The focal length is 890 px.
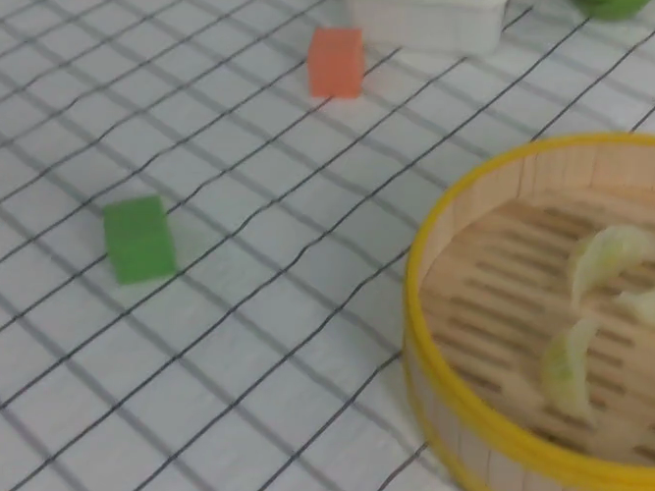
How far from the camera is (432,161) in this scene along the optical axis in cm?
59.7

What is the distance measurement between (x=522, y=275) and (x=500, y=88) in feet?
0.676

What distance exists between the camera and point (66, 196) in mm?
610

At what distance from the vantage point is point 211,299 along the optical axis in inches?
20.98

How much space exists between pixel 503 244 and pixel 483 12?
0.211m

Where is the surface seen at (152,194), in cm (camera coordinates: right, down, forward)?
(-10.5, -3.1, 55.1)

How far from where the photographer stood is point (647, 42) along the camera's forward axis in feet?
2.171

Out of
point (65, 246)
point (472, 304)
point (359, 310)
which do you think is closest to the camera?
point (472, 304)

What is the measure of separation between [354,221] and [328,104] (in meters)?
0.123

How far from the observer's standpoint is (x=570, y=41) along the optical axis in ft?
2.203

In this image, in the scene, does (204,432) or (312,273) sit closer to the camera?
(204,432)

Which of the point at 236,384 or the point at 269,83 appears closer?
the point at 236,384

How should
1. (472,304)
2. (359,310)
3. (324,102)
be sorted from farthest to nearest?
(324,102), (359,310), (472,304)

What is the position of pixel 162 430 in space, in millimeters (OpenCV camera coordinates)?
(-85, 96, 473)

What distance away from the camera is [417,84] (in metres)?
0.656

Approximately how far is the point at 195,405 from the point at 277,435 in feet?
0.163

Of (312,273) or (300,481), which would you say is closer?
(300,481)

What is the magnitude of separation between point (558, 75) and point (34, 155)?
378mm

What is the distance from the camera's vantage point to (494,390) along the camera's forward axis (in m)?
0.435

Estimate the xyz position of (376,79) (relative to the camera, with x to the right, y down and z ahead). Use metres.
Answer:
(0.037, -0.124, 0.665)

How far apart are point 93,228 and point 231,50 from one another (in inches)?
8.01

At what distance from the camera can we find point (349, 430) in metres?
0.458

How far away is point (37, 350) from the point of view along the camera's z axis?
0.521m
